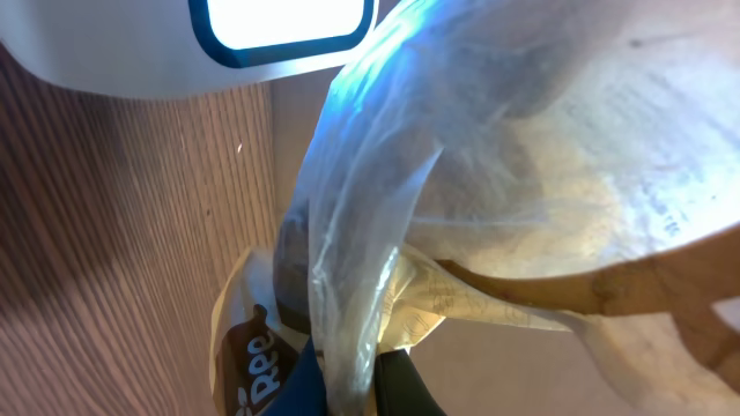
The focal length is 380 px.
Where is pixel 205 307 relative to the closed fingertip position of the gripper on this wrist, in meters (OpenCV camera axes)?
(-0.111, 0.035, 0.162)

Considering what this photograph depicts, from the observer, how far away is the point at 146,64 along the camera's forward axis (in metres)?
0.12

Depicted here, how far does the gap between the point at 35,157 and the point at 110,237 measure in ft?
0.16

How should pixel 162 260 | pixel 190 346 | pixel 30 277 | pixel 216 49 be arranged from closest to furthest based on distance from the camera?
pixel 216 49 < pixel 30 277 < pixel 162 260 < pixel 190 346

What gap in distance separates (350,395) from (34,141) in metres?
0.15

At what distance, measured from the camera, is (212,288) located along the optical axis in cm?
25.7

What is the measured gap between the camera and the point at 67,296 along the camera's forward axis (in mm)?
166

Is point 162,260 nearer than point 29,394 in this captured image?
No

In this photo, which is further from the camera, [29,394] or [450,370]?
[450,370]

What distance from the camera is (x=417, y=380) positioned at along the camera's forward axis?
6.7 cm

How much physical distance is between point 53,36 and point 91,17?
2.0cm

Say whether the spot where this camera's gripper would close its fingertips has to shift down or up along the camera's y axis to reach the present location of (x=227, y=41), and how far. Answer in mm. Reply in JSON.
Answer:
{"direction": "up", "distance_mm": 90}

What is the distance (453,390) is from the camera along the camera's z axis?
0.33m

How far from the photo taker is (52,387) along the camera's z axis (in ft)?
0.56

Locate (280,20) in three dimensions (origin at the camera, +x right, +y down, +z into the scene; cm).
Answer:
(-3.1, -6.7, 13.5)

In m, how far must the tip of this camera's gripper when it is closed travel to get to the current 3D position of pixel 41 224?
0.14

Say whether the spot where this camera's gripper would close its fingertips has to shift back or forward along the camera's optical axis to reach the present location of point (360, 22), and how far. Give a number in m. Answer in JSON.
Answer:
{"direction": "forward", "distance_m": 0.064}

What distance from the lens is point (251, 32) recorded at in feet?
0.42

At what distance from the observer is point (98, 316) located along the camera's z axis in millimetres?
183

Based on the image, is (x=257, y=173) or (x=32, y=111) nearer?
(x=32, y=111)

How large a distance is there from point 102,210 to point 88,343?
6.8 centimetres

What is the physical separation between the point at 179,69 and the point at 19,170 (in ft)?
0.25

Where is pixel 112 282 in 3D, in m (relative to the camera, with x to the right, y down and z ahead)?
(-0.126, 0.038, 0.185)

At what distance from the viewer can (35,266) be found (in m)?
0.15

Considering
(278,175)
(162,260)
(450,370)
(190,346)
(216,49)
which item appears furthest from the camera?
(450,370)

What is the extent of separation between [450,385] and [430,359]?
2.8 cm

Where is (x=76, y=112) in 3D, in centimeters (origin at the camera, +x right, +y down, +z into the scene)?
(-11.6, -3.7, 14.8)
